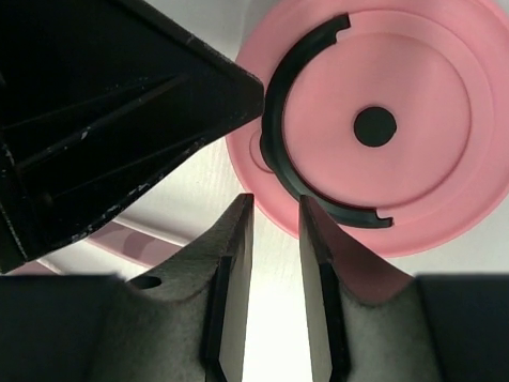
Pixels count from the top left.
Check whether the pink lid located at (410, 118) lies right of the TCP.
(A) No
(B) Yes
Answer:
B
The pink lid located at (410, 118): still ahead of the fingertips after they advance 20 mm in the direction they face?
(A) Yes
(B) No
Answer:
A
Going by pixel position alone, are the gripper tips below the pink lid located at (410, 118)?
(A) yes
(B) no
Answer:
A
